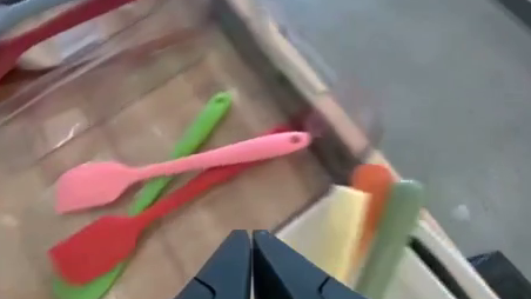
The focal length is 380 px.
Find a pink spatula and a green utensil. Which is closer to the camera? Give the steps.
Pink spatula: at (175, 171), depth ~ 29.8 cm
Green utensil: at (385, 221), depth ~ 19.5 cm
Depths: 19.5 < 29.8
Closer to the camera: green utensil
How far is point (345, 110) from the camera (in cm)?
30.1
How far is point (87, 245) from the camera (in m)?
0.289
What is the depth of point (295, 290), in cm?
7.1
